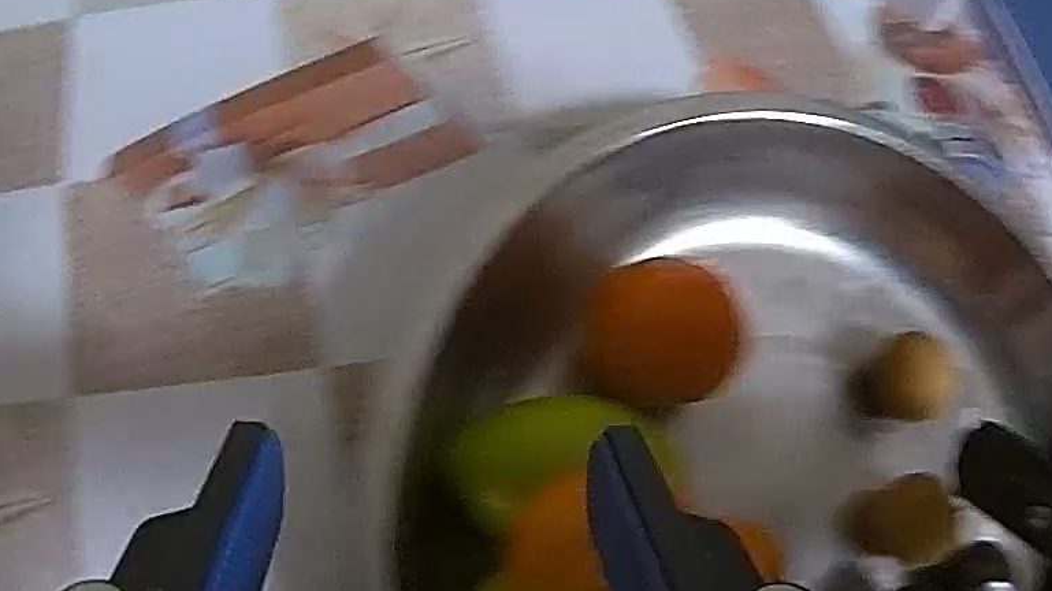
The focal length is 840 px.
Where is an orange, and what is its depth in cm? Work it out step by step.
Pixel: (658, 335)
Edges: (660, 259), (660, 408)
Size in the image = 408 - 259 = 149 px
True size ≈ 3.6 cm
Depth = focal length × true size / size in the image = 840 × 3.6 / 149 = 20.3 cm
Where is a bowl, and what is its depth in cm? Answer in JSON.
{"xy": [840, 237], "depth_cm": 23.2}
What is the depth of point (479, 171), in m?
0.236
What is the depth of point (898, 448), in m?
0.210
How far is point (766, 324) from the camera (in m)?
0.223
